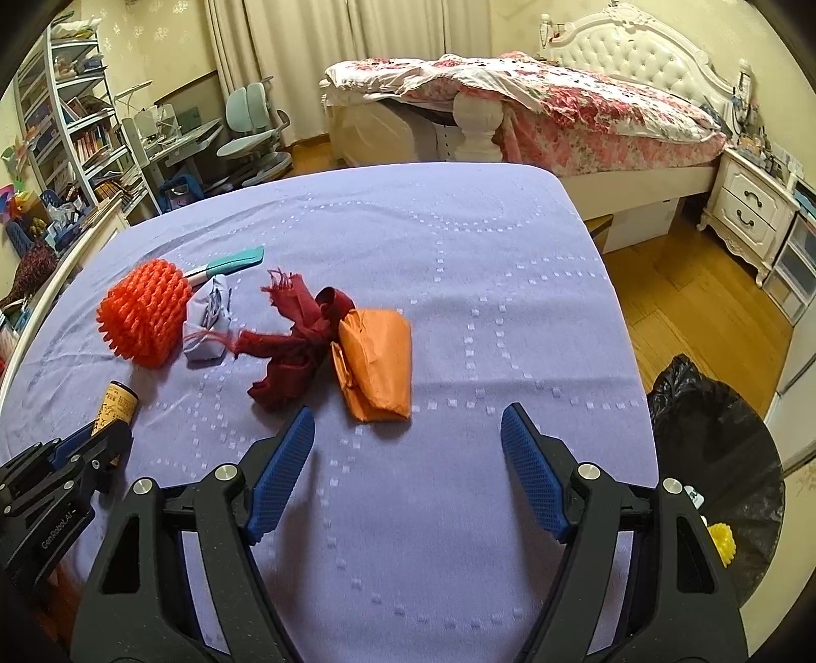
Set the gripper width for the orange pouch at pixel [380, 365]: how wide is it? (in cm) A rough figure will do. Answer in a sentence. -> The span of the orange pouch at pixel [380, 365] from edge to edge is 3 cm.
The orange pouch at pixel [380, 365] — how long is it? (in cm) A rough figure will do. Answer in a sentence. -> At full length, the orange pouch at pixel [380, 365] measures close to 5 cm.
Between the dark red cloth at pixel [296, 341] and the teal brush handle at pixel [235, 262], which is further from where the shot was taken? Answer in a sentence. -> Of the two, the teal brush handle at pixel [235, 262] and the dark red cloth at pixel [296, 341], the farther is the teal brush handle.
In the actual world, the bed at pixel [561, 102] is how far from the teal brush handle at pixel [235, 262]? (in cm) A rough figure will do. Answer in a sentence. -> In the real scene, the bed at pixel [561, 102] and the teal brush handle at pixel [235, 262] are separated by 67 cm, point to point.
